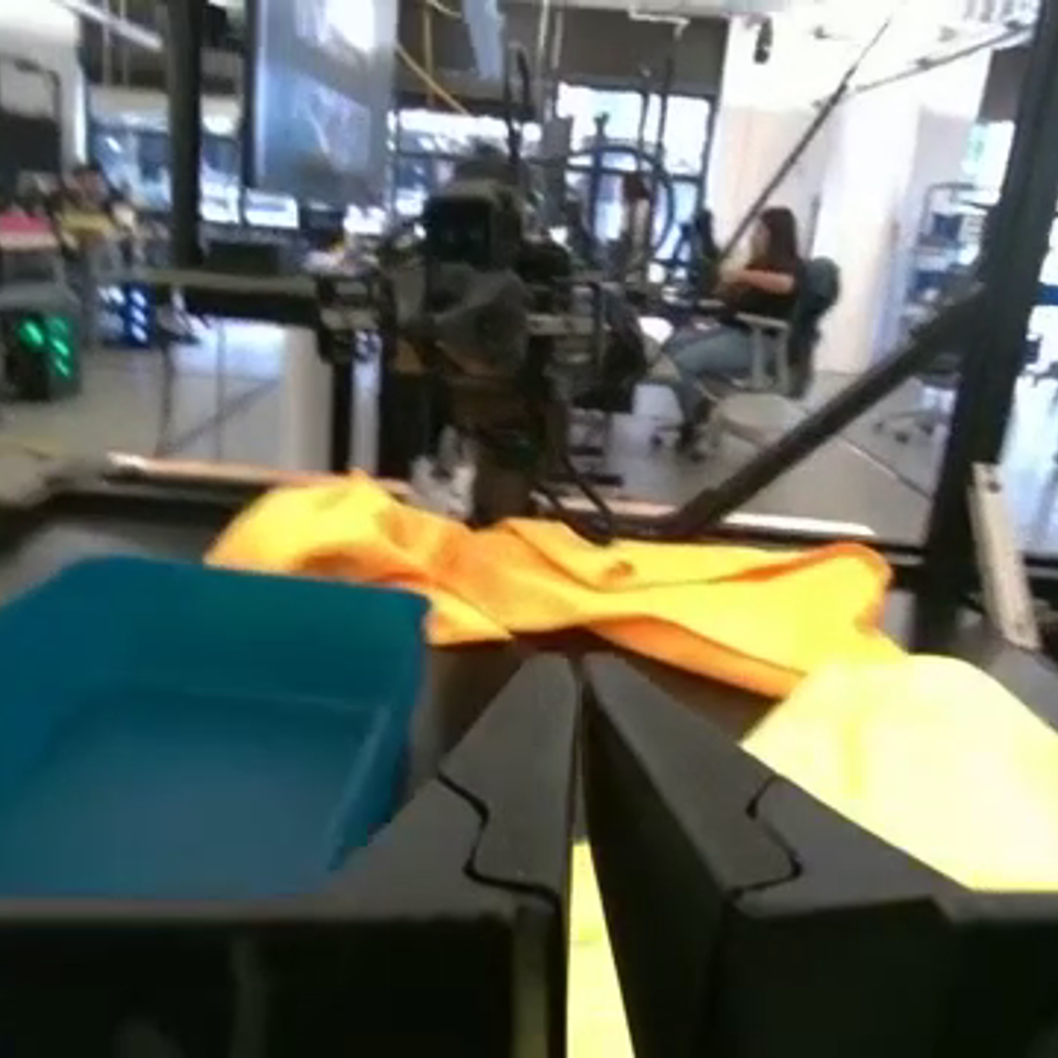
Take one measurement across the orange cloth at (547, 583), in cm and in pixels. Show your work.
True size ≈ 42.2 cm
Edge pixels: (221, 539), (873, 628)
Size in pixels = √((873 − 221)² + (628 − 539)²) = 658 px
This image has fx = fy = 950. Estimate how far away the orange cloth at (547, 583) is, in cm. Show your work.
Distance from the camera = focal length × true size ÷ size in pixels = 950 × 42.2 ÷ 658 = 60.9 cm
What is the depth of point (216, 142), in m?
1.44
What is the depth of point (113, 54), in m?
4.90
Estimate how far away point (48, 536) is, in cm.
71.8
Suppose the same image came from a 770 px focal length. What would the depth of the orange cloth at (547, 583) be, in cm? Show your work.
Distance from the camera = focal length × true size ÷ size in pixels = 770 × 42.2 ÷ 658 = 49.4 cm
